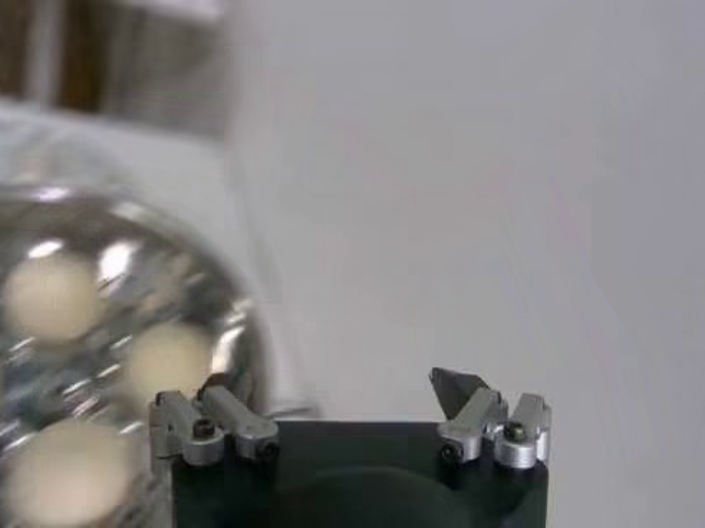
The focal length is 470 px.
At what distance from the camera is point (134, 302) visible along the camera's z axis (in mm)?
393

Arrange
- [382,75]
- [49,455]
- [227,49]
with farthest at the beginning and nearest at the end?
[227,49] → [382,75] → [49,455]

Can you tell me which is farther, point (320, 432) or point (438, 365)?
point (438, 365)

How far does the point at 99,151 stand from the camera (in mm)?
718

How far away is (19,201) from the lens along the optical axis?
35.2 cm

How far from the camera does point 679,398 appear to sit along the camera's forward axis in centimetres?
31.9

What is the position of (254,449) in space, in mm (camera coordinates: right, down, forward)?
(-30, 57, 142)

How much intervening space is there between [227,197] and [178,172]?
9.1 cm

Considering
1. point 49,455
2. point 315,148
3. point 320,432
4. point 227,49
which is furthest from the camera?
point 227,49

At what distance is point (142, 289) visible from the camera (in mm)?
397

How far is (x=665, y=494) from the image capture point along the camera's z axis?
0.326m

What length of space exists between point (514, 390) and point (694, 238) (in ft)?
0.579

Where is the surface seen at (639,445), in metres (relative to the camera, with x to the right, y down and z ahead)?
(0.199, 0.126, 0.338)

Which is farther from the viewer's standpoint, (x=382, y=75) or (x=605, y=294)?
(x=382, y=75)

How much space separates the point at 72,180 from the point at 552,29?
0.627 meters

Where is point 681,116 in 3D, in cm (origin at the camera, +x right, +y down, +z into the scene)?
(21.3, -9.6, 31.9)

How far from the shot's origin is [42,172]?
63.4 cm

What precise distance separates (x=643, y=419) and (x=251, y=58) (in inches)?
30.14

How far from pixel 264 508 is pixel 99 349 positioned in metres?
0.313

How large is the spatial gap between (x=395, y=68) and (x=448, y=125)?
0.114 meters

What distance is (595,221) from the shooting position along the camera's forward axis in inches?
14.20

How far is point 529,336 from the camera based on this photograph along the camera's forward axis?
1.316ft

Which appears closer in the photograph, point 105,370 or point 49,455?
point 49,455
